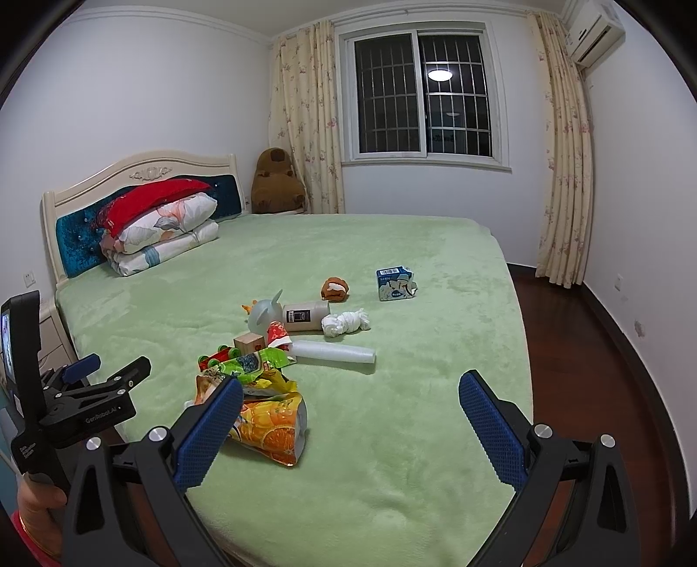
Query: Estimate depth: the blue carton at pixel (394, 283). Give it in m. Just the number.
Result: 0.541
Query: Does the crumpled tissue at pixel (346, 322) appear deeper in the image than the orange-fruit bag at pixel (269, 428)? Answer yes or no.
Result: Yes.
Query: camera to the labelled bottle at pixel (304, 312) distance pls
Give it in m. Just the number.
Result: 0.432
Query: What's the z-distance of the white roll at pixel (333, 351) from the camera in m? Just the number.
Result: 0.355
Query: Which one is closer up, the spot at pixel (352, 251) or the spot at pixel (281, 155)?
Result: spot at pixel (352, 251)
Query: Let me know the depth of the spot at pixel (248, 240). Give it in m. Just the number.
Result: 1.273
